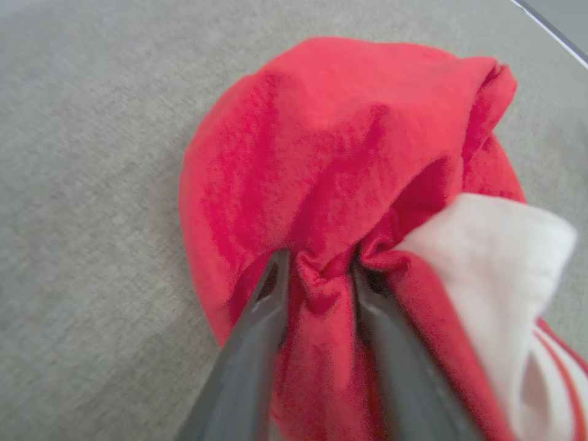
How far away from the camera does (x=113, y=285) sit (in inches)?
4.34

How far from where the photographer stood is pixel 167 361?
10.4 centimetres

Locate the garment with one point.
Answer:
(330, 135)

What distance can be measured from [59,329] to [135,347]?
0.080 ft

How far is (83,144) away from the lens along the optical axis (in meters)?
0.13

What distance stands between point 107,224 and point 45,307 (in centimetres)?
3.3

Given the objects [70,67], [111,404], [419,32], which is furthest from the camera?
[419,32]

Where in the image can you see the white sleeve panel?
(495,256)

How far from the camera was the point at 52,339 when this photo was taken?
101 mm

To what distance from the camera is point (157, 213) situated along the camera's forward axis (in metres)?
0.12

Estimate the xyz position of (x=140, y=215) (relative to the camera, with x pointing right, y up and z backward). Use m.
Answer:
(-0.059, 0.002, -0.121)

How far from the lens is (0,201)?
116 mm

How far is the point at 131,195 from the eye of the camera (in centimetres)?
12.4

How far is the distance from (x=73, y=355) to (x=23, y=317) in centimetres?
2.1

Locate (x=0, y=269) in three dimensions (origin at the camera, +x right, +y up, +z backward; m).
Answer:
(-0.098, -0.016, -0.107)

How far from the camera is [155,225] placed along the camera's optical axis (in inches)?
4.75

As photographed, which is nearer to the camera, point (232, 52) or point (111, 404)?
point (111, 404)

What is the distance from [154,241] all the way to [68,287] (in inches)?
1.18

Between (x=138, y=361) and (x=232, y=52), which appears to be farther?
(x=232, y=52)
